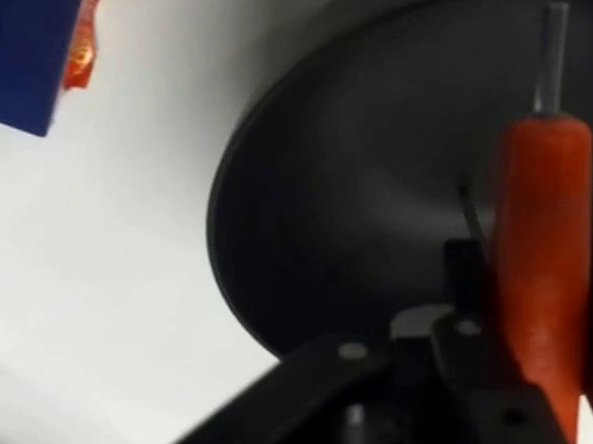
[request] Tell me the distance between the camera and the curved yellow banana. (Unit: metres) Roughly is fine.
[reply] No curved yellow banana visible.
